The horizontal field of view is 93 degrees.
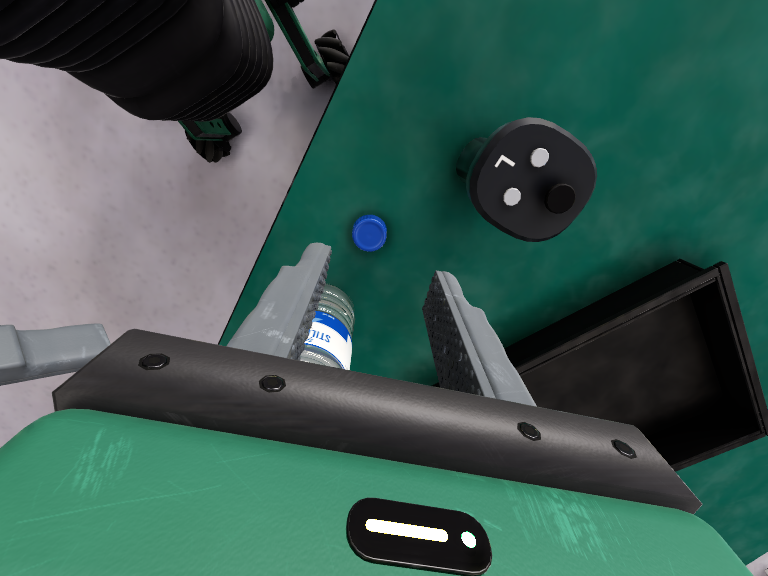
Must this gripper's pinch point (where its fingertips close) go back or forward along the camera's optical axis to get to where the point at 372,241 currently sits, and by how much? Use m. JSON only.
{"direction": "forward", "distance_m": 0.137}

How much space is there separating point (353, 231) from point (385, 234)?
2.8 centimetres

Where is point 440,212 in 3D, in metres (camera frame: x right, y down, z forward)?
(0.051, -0.068, 0.326)

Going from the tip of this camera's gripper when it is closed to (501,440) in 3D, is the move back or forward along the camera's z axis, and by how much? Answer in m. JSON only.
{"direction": "back", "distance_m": 0.118}

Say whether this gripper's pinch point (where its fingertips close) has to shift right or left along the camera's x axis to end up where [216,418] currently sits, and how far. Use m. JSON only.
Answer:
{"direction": "left", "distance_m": 0.023}

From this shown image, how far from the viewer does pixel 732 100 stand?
0.961 ft

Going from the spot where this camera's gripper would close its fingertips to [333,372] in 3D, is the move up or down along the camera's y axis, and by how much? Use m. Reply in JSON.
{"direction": "down", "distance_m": 0.021}

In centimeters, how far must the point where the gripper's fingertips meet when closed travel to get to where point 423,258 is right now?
16.4

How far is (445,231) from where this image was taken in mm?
333

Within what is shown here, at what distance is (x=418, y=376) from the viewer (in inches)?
15.68

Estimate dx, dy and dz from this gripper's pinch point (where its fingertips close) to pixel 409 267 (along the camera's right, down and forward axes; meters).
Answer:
(0.027, -0.015, 0.161)

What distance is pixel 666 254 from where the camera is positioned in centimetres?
34.5

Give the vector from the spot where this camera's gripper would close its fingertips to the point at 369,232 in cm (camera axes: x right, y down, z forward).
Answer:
(-1.0, -4.4, 13.4)

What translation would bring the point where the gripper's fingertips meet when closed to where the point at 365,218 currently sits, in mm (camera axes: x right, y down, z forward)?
(-13, -56, 130)

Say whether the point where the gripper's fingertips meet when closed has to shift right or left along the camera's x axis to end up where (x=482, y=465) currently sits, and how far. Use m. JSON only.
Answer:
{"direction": "right", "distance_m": 0.019}

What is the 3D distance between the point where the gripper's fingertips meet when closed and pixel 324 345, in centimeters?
9.1

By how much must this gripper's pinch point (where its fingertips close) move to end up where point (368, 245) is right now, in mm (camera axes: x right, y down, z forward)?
(-11, -33, 139)

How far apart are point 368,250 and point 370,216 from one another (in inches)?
1.18

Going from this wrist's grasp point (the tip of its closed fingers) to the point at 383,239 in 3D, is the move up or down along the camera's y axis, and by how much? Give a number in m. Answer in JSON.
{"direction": "up", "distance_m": 0.038}
